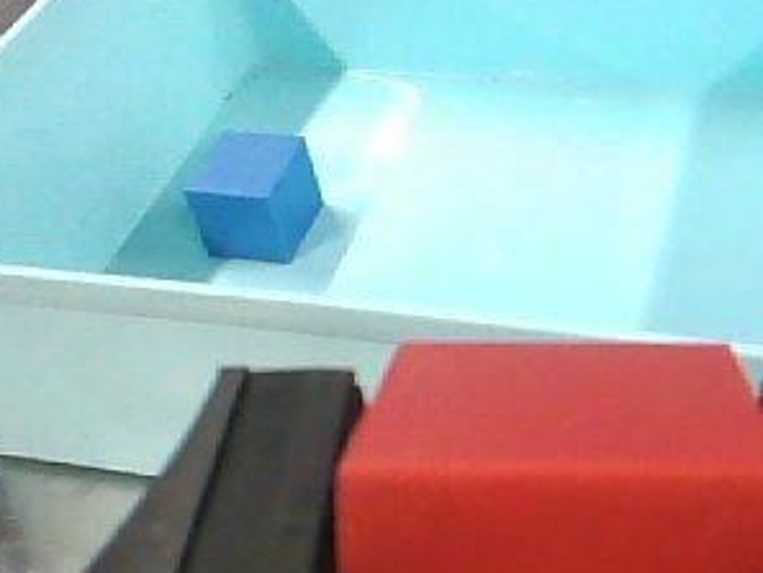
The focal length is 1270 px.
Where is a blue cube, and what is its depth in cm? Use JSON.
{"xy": [255, 199], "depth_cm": 46.1}
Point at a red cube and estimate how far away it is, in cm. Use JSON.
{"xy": [566, 546], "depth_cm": 9.3}
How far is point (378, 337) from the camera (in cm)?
32.5
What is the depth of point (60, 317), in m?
0.352
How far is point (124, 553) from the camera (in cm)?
8.7
